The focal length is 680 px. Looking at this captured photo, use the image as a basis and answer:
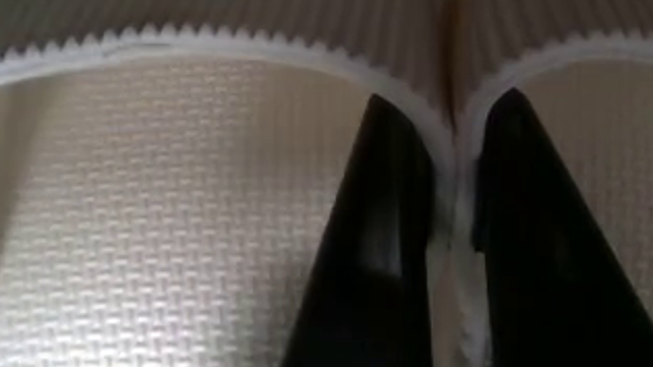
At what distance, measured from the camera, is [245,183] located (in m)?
0.138

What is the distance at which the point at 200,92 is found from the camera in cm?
14.3

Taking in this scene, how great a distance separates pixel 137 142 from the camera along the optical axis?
0.147m

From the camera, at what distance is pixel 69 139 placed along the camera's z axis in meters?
0.150

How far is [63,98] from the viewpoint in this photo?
0.497 ft

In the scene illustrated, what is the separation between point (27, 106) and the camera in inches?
6.01

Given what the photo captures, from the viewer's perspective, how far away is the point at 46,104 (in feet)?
0.500
